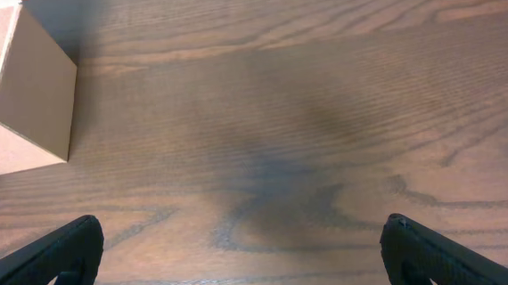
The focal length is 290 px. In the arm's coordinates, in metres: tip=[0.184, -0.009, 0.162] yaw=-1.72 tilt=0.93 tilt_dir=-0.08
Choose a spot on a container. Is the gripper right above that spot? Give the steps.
Container: at (32, 98)
Where the gripper would land: (257, 268)
Offset right in the image: about -0.206 m
Offset up in the image: about 0.140 m
Image right, in the arm's axes = (cos(yaw), sin(yaw)) = (cos(-1.72), sin(-1.72)) = (-0.149, -0.989)
Image up, in the arm's axes = (-sin(yaw), cos(yaw)) = (0.989, -0.149)
Move = offset right * image right + offset up * image up = -0.206 * (-0.149, -0.989) + 0.140 * (0.989, -0.149) = (0.169, 0.183) m
Target = tip + move = (0.184, -0.009) + (0.169, 0.183) = (0.353, 0.174) m
Length of the move = sqrt(0.169^2 + 0.183^2) = 0.249 m
Lined up (within 0.02 m)? 0.249 >= 0.02, so no
